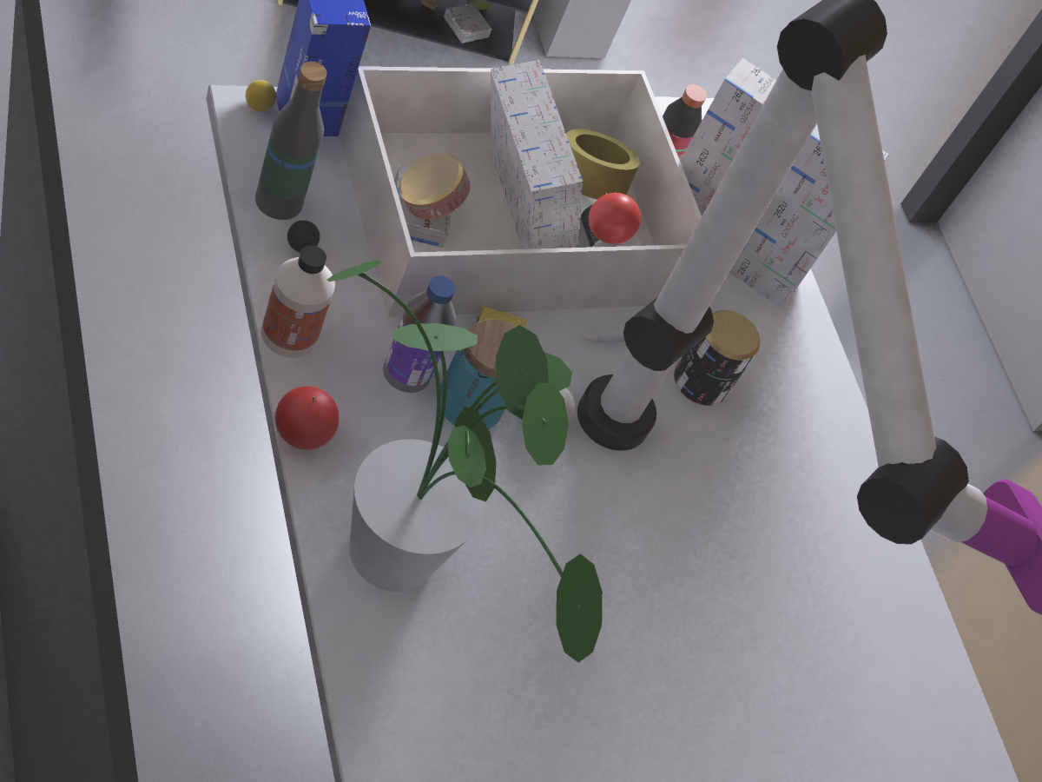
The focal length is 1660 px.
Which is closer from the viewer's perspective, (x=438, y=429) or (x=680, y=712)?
(x=438, y=429)

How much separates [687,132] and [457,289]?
42.5cm

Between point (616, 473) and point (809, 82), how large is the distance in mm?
618

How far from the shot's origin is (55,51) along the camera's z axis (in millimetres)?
3304

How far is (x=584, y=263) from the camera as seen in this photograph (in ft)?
6.679

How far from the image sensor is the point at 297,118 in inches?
76.06

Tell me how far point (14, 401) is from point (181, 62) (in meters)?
1.354

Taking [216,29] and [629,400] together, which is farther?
[216,29]

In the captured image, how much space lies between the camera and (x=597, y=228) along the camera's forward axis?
206.7 cm

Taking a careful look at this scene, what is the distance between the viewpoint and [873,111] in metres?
1.516

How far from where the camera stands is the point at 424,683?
5.786 ft

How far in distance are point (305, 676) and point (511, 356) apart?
129.5cm

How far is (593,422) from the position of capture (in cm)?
198.5

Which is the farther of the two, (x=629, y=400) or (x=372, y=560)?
(x=629, y=400)

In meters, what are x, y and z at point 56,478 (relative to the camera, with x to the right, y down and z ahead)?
(-0.495, 0.093, 1.770)

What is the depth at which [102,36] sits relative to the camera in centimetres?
336.3

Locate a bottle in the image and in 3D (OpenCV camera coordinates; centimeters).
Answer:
(417, 362), at (-12.0, -3.3, 192.0)

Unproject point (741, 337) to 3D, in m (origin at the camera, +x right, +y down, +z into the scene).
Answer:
(0.269, -0.065, 2.022)
